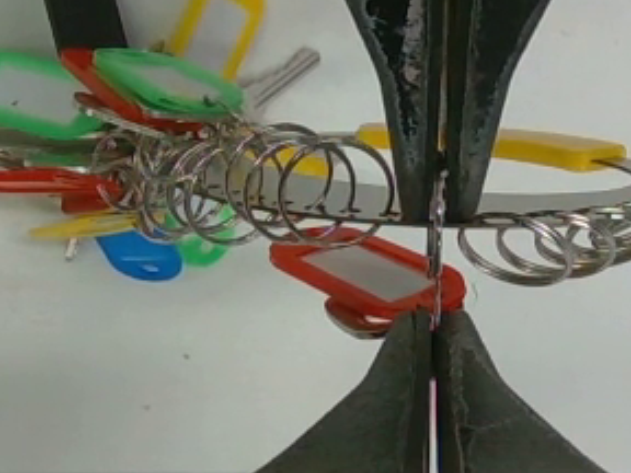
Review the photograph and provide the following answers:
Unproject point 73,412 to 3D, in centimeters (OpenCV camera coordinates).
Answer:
(-7.3, 5.4, 27.6)

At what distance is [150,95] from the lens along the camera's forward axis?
0.191m

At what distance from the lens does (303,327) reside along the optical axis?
0.320m

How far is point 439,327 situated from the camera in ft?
0.434

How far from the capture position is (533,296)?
395mm

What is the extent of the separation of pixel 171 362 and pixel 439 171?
0.174 meters

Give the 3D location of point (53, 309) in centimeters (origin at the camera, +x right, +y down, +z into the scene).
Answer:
(-7.6, 2.2, 26.5)

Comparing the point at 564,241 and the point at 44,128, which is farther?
the point at 44,128

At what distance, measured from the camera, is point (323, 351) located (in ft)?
1.076

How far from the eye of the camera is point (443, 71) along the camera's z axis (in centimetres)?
12.3

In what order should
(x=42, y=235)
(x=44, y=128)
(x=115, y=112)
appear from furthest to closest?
(x=42, y=235), (x=44, y=128), (x=115, y=112)

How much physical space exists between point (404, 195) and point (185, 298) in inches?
6.20

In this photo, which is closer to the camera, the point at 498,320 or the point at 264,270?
the point at 264,270

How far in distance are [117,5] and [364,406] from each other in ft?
0.615

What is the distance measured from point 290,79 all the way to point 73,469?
14.2 cm

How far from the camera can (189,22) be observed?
0.268 m

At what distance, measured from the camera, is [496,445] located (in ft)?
0.280

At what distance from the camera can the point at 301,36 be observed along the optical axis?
0.291 metres

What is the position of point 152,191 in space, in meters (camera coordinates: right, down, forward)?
(-0.035, -0.010, 0.194)

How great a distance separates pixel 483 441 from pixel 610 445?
0.416 meters

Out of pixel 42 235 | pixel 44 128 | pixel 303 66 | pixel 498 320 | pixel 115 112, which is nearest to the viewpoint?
pixel 115 112

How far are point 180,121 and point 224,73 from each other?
95 millimetres

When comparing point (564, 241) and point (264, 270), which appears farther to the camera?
point (264, 270)
